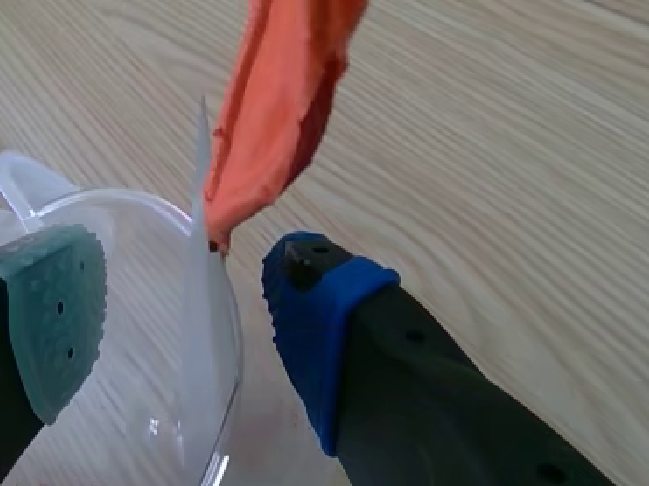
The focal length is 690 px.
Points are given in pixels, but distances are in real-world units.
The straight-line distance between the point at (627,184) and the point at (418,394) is 15 cm.
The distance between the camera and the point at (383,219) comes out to 23 cm.
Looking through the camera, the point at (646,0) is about 22 cm away.
